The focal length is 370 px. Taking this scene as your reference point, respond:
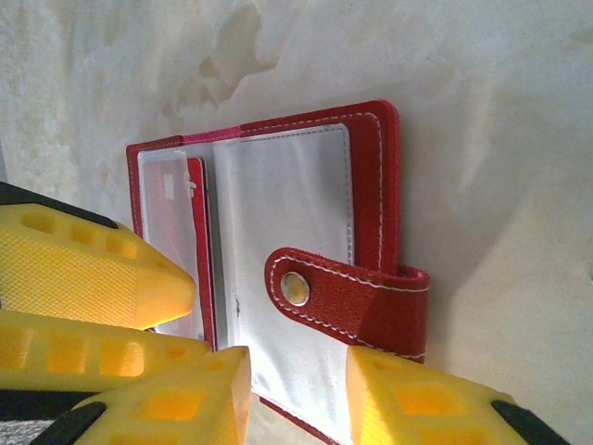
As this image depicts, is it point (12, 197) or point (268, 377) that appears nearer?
point (12, 197)

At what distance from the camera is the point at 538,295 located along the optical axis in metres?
0.07

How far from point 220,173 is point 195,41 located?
58 millimetres

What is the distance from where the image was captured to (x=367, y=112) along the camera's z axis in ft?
0.30

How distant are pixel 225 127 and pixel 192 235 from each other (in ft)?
0.16

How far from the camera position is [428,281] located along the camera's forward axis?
3.49 inches

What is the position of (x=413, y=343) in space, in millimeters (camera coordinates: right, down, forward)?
(28, 28, 85)

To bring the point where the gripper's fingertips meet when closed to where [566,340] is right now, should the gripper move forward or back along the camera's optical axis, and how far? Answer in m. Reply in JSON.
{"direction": "back", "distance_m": 0.020}

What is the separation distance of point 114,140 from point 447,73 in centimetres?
20.0

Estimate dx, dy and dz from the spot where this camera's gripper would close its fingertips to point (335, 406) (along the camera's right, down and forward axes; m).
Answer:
(0.012, 0.021, 0.019)

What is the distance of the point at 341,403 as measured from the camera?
11.1 cm

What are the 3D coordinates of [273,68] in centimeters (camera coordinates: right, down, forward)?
(-0.8, -5.2, 11.9)

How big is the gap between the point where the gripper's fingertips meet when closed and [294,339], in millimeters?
27

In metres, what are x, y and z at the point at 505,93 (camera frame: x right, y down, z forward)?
(0.043, -0.028, 0.075)

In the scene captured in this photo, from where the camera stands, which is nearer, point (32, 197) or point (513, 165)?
point (513, 165)

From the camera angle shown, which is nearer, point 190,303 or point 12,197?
point 12,197

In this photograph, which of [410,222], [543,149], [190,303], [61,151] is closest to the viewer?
[543,149]

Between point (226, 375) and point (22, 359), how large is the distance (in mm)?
41

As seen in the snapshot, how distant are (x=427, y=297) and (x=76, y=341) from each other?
8.1 cm

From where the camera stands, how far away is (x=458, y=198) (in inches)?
3.32

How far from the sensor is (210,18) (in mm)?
139

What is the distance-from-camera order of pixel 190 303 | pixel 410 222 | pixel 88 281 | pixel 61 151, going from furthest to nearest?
pixel 61 151 > pixel 190 303 > pixel 88 281 > pixel 410 222

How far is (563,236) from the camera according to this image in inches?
2.80

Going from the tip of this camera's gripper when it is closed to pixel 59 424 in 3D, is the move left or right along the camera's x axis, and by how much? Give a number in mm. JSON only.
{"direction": "left", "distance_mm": 39}

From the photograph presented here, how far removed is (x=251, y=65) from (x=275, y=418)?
5.26 inches

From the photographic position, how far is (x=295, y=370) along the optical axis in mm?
122

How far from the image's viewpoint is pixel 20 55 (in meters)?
0.35
